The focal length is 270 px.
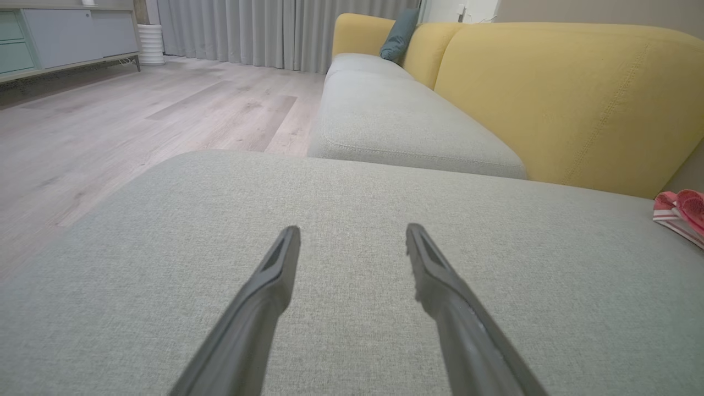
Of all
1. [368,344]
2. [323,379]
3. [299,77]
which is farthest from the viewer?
[299,77]

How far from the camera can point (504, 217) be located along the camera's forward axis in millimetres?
343

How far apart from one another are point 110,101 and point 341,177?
6.765 feet

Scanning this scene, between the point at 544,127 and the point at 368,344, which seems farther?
the point at 544,127

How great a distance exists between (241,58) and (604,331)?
4057 millimetres

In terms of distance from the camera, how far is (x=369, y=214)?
0.31 meters

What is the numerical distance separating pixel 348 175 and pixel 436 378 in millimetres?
284

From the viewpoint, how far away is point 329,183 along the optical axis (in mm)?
374

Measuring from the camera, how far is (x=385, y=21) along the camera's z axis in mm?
2435

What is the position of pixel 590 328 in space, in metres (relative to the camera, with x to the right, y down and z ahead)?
(0.205, 0.102, 0.221)

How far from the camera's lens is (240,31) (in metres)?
3.18

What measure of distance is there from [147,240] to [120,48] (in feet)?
9.50

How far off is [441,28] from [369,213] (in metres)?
1.77

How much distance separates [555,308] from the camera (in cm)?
23.3

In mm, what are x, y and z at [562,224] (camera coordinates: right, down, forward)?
(279, 19, 348)

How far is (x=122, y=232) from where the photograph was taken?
10.25 inches

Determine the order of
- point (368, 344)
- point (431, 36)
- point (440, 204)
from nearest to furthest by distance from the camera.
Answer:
1. point (368, 344)
2. point (440, 204)
3. point (431, 36)

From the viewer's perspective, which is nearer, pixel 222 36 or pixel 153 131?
pixel 153 131

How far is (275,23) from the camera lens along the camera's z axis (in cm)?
315.2

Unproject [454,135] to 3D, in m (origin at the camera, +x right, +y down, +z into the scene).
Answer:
(0.271, -0.197, 0.705)

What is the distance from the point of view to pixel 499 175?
0.67 metres

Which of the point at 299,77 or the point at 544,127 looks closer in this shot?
the point at 544,127

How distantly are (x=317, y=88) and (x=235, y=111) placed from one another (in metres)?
1.17
